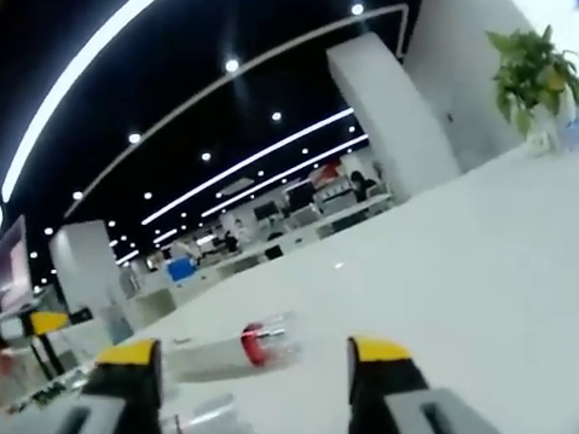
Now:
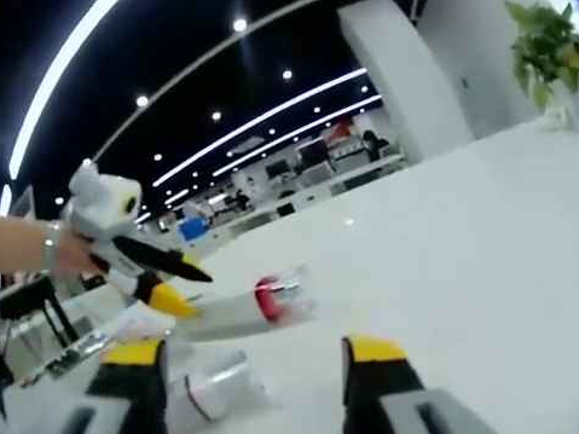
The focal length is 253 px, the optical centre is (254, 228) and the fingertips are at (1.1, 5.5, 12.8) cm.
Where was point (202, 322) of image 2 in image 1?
[190, 364]
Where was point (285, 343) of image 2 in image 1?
[272, 386]
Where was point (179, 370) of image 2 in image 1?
[169, 407]
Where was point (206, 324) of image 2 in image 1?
[193, 367]
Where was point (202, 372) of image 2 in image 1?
[191, 411]
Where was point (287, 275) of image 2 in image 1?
[273, 320]
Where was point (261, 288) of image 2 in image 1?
[247, 334]
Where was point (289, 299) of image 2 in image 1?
[275, 344]
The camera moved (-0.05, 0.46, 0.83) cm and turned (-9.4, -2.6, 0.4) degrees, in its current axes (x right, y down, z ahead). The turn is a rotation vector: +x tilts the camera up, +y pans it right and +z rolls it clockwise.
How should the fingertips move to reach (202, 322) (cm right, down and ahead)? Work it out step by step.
Same point in image 1: (190, 364)
Lens distortion: too large to triangulate
Depth by eye ≈ 24.9 cm
Right of the camera ≈ -5.5 cm
Down from the camera ≈ 9.9 cm
From the fingertips = (right, down, depth) - fingertips = (-5.5, 9.9, 24.9) - (1.1, 5.5, 12.8) = (-6.6, 4.4, 12.1) cm
Would the fingertips close on that exact spot? no
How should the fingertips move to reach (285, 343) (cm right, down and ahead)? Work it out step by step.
Same point in image 1: (272, 386)
Lens distortion: too large to triangulate
Depth by eye ≈ 18.6 cm
Right of the camera ≈ 2.4 cm
Down from the camera ≈ 9.2 cm
From the fingertips = (right, down, depth) - fingertips = (2.4, 9.2, 18.6) - (1.1, 5.5, 12.8) = (1.3, 3.7, 5.8) cm
Would the fingertips close on that exact spot? no
